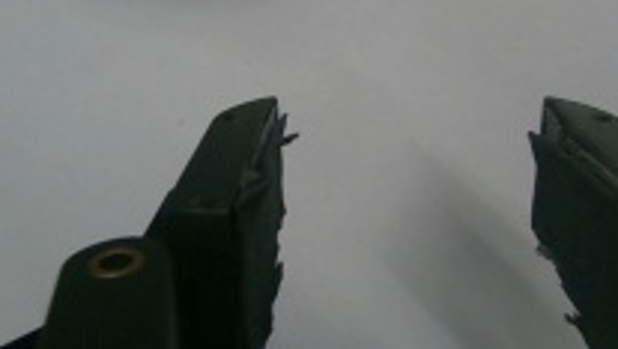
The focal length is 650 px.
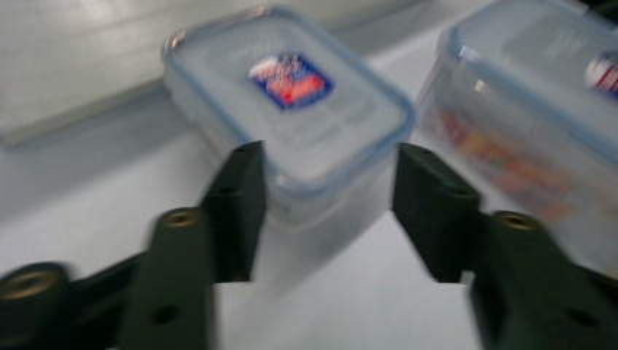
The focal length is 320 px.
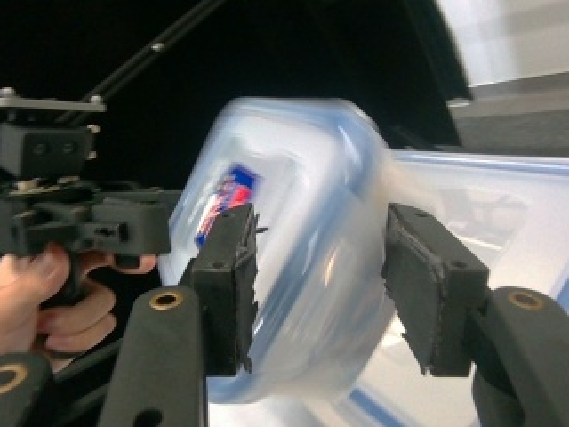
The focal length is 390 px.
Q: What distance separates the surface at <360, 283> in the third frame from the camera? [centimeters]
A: 12.0 cm
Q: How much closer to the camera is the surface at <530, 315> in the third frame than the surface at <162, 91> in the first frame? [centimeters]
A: 9.9 cm
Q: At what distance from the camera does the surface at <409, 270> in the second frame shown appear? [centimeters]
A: 17.1 cm
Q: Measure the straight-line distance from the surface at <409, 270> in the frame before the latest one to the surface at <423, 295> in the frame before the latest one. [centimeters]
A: 1.4 cm
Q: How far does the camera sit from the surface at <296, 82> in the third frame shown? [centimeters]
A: 120.8 cm
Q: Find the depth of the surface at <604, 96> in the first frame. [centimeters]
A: 13.8 cm
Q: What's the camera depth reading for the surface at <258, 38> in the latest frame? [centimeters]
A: 116.3 cm
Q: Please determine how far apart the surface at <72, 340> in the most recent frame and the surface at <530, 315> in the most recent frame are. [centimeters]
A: 26.0 cm
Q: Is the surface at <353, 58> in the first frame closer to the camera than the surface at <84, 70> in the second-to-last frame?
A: yes
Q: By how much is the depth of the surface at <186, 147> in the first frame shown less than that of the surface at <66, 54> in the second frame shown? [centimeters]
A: 4.7 cm
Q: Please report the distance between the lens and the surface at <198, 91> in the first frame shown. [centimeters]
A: 16.0 cm
